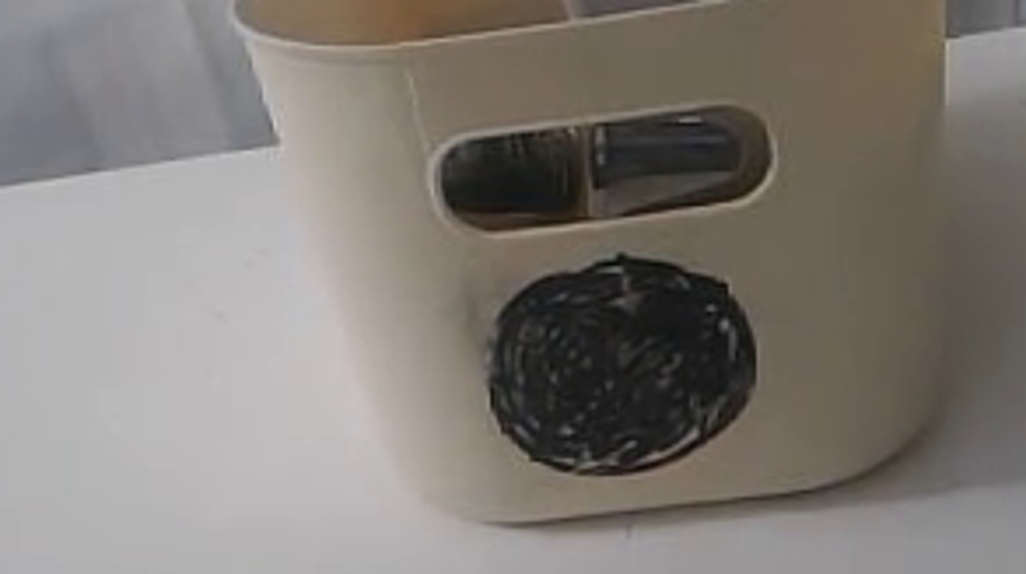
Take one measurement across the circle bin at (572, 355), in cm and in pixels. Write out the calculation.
Physical span ≈ 15.7 cm
Edges: (295, 192), (942, 94)
Apparent span = √((942 − 295)² + (192 − 94)²) = 654 px
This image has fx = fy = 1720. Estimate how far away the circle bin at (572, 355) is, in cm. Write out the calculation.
Distance = focal length × physical span / apparent span = 1720 × 15.7 / 654 = 41.3 cm
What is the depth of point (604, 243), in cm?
40.4
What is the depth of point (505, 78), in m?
0.38
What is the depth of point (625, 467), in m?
0.44
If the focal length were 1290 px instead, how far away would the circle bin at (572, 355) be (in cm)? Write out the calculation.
Distance = focal length × physical span / apparent span = 1290 × 15.7 / 654 = 31.0 cm
